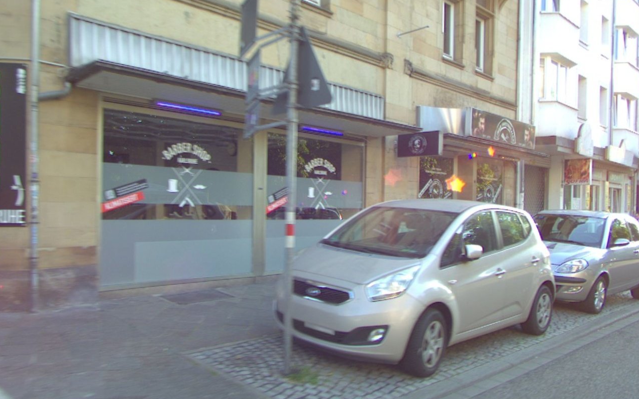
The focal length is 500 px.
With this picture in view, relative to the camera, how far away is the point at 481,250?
527 centimetres

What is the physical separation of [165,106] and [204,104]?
2.19 ft

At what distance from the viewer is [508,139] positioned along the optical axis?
44.3 ft

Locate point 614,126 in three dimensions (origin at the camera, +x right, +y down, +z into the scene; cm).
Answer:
(1211, -291, 2280)

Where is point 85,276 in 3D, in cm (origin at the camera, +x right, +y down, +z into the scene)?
(-314, 100, 631)

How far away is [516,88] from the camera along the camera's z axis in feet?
53.8

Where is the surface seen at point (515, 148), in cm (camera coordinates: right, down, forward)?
(513, -129, 1417)

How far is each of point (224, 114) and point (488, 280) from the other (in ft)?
15.9

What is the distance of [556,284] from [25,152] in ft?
22.9

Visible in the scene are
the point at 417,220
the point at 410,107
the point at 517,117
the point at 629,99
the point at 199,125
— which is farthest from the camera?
the point at 629,99

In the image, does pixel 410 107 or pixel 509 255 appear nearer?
pixel 509 255

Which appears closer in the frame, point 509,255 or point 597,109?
point 509,255

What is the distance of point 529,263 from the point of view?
6.25 metres

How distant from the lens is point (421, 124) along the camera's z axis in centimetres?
1242

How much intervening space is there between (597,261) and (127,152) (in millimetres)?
10847

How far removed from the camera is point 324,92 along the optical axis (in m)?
4.33

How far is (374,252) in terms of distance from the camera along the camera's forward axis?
504cm

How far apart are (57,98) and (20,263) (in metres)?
2.11

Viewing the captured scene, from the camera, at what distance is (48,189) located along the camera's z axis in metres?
6.06

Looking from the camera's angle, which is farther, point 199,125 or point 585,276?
point 199,125

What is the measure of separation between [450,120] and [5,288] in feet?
33.5

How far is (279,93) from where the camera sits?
473cm

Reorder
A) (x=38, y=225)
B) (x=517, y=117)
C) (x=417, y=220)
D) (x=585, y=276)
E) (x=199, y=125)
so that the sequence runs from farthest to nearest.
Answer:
(x=517, y=117) → (x=199, y=125) → (x=585, y=276) → (x=38, y=225) → (x=417, y=220)
